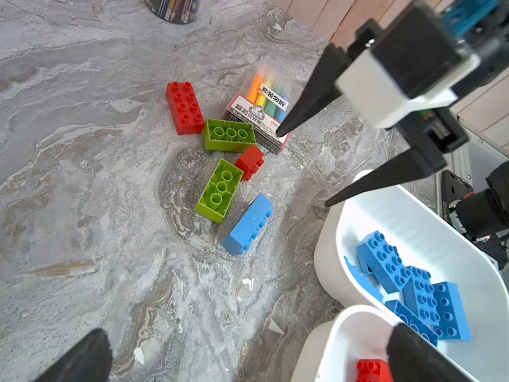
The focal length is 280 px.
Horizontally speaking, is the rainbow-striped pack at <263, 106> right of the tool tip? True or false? true
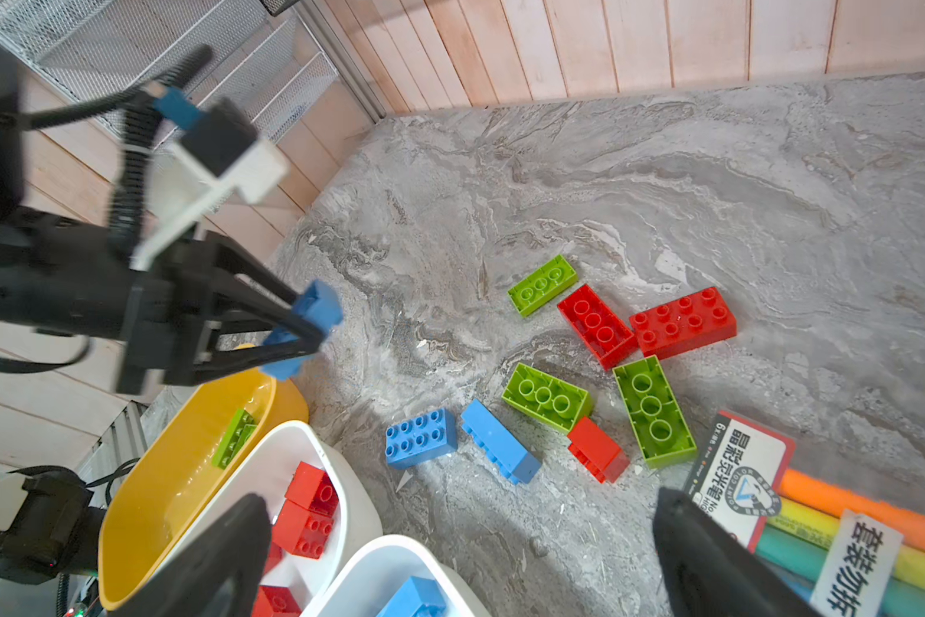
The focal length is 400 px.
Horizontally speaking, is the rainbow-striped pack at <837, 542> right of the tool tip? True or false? true
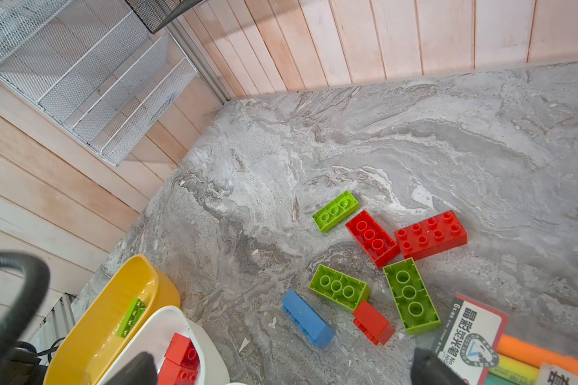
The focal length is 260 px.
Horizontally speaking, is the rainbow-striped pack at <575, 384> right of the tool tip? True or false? true
